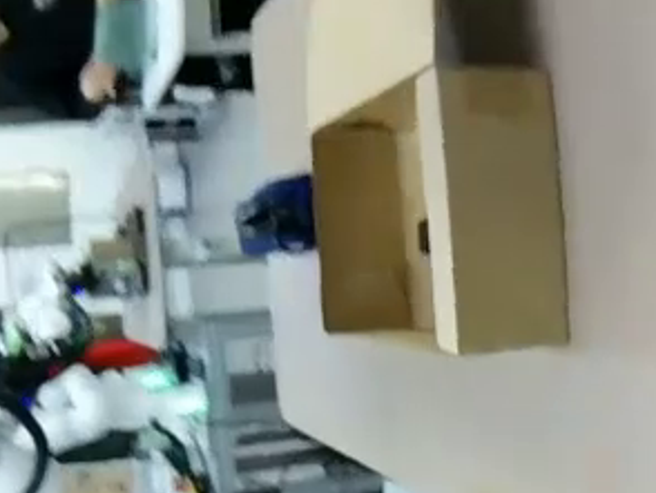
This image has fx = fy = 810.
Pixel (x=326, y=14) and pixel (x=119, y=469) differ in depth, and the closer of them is pixel (x=326, y=14).
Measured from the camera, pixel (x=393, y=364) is 0.8m away.
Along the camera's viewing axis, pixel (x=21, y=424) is 1.0m out.
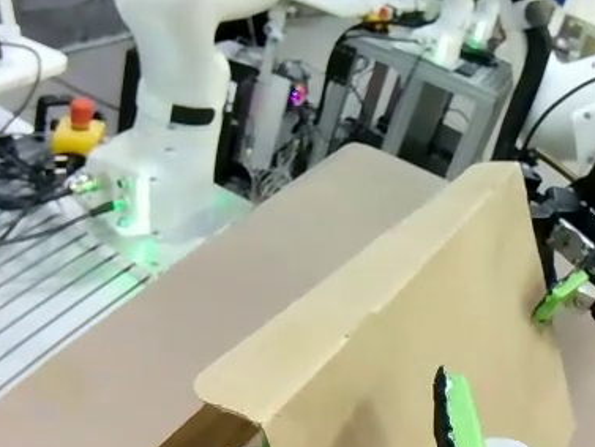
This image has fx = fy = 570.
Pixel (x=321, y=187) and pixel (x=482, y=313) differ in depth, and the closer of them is pixel (x=482, y=313).
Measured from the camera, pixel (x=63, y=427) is 0.3m away.
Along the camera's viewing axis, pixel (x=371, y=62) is 2.2m out.
